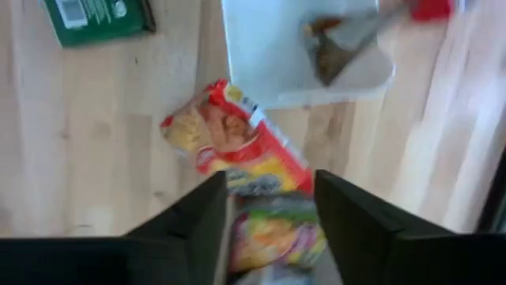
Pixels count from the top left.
Find the green-lidded jar in the image. Is the red ramen packet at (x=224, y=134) to the right or left of it? Answer in JSON. -> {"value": "right"}
Is the green-lidded jar located up or down from the red ramen packet, as seen in the picture? Answer in JSON. -> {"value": "up"}
Would the fingertips stop short of being level with the red ramen packet if the gripper moved 4.3 cm the way it points? Answer in JSON. -> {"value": true}
